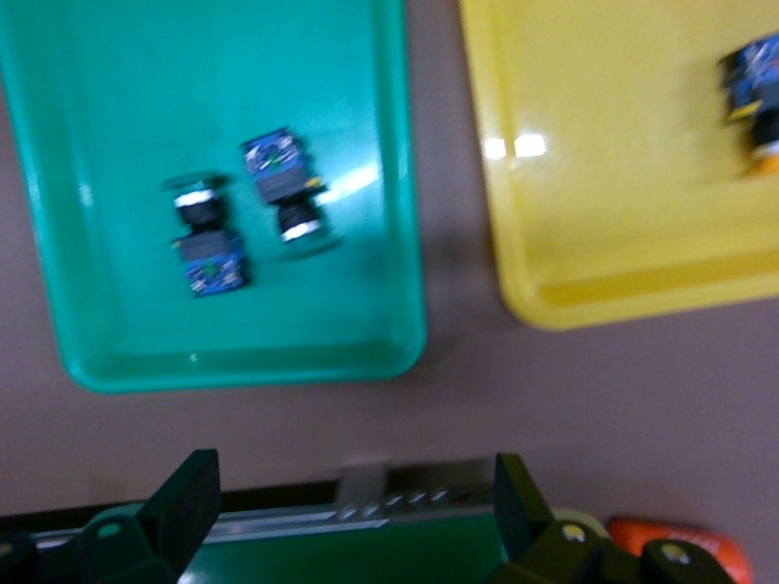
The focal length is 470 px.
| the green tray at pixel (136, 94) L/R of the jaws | Left. |
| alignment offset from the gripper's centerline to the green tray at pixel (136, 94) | 159mm to the left, 175mm up. |
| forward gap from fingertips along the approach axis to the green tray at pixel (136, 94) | 172mm. |
